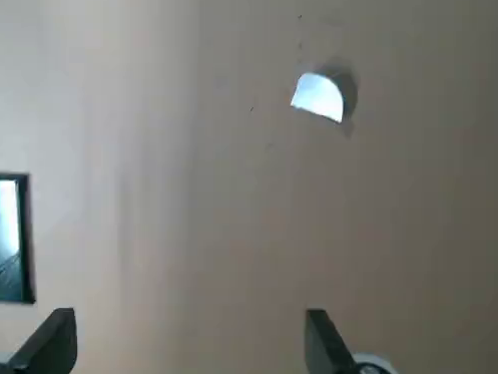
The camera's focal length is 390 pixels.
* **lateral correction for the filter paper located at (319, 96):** right
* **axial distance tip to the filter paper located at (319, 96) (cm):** 36.4
